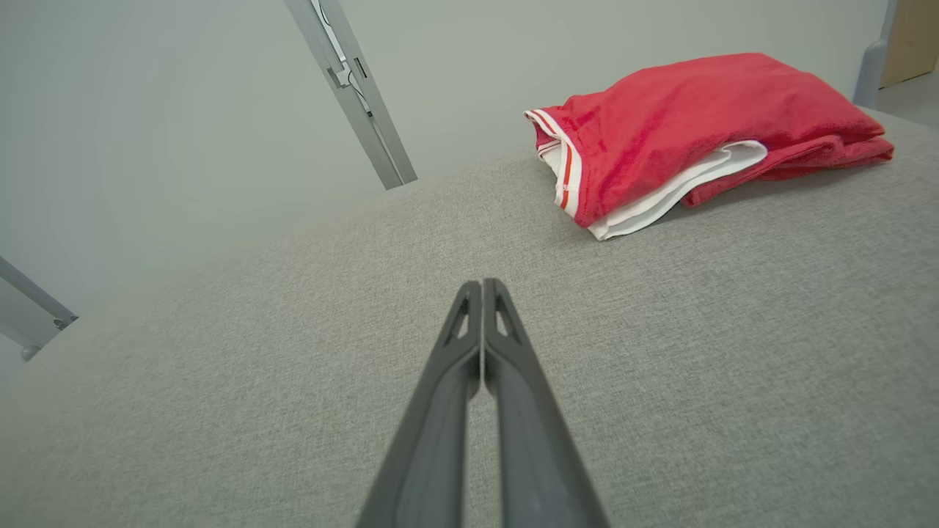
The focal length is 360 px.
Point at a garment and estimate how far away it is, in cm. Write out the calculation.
Pixel: (690, 132)
Edges: (555, 175), (839, 93)
Span in pixels = sqrt((839 - 555)^2 + (175 - 93)^2) = 296 px
Real span: about 19.8 cm
Depth = focal length * real span / span in pixels = 360 * 19.8 / 296 = 24.1 cm
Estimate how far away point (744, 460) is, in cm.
14.3
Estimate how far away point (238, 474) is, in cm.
20.9
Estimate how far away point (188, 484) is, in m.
0.215
